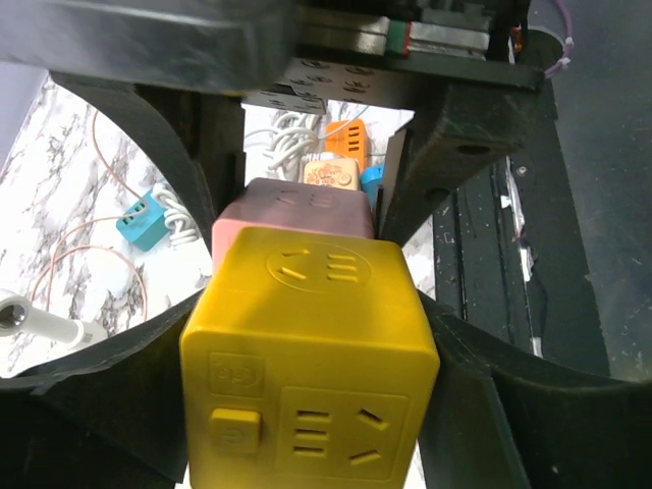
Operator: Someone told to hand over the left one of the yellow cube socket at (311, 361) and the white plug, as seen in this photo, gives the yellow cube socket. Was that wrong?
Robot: yes
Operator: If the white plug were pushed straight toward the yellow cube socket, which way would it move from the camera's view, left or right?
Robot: right
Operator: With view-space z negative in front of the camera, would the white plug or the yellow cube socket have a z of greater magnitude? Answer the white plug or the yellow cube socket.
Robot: the white plug
